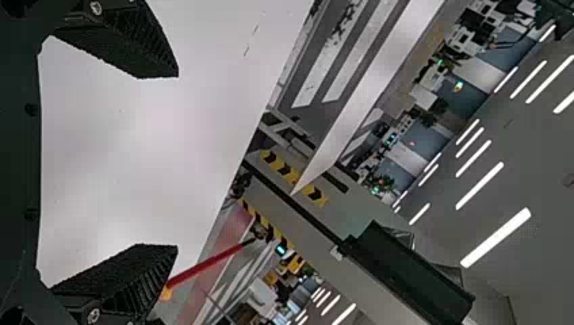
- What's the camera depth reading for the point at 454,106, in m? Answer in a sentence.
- The image puts the point at 454,106 at a depth of 12.56 meters.
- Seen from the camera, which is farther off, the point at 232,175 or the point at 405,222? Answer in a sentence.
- Of the point at 232,175 and the point at 405,222, the camera is farther from the point at 405,222.
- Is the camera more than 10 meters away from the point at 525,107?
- no
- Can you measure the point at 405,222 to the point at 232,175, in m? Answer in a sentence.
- A straight line from the point at 405,222 to the point at 232,175 would be 2.71 meters long.
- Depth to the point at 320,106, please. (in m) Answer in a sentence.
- The image puts the point at 320,106 at a depth of 3.46 meters.
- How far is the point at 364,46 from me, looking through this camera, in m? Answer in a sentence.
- From the lens, the point at 364,46 is about 3.27 meters away.
